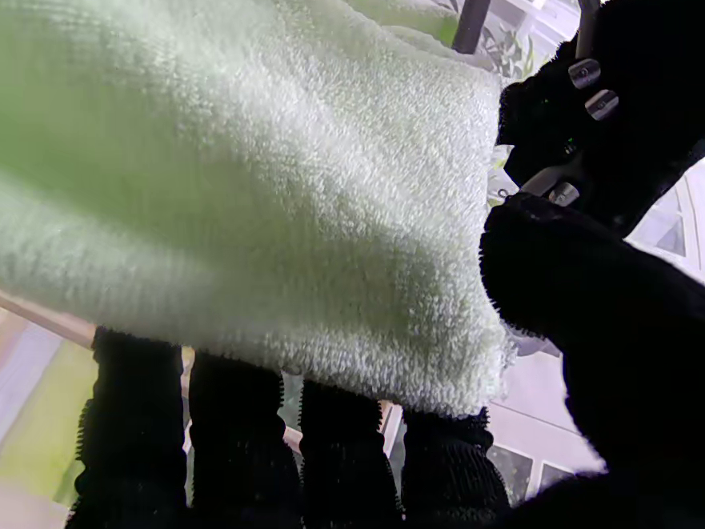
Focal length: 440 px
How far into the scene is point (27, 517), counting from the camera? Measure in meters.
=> 0.450 m
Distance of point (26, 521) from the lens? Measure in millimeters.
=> 449 mm
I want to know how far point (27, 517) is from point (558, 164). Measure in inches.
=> 23.1 in
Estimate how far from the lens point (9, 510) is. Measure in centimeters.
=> 45.0 cm
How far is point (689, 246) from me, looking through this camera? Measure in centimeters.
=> 65.1 cm
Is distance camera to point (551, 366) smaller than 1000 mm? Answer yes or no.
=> yes
